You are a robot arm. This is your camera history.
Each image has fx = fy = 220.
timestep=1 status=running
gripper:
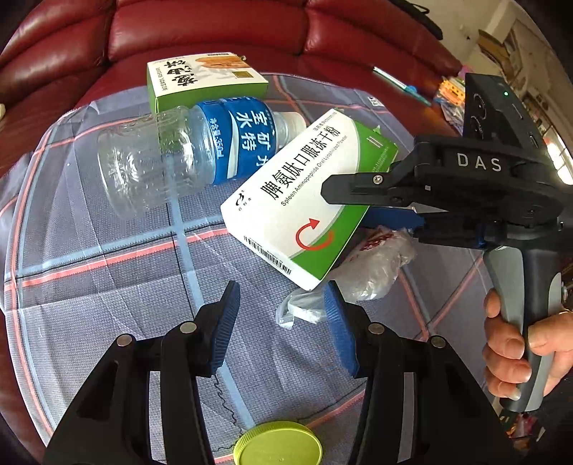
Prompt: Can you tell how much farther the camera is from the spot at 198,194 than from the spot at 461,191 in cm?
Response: 8.6 centimetres

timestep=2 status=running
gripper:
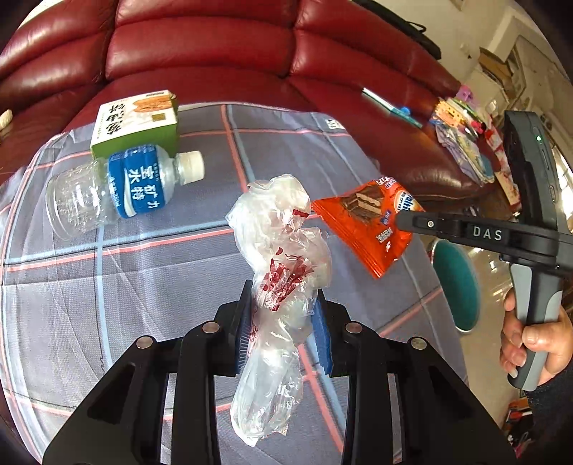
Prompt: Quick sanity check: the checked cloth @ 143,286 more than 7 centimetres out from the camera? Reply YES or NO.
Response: YES

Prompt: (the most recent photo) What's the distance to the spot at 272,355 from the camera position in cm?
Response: 9.3 centimetres

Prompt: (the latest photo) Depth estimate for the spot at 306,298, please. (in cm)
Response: 10.8 centimetres

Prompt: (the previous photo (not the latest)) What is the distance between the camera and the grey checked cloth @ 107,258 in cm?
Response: 11.8 centimetres

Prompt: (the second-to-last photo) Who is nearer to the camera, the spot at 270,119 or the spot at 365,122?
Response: The spot at 270,119

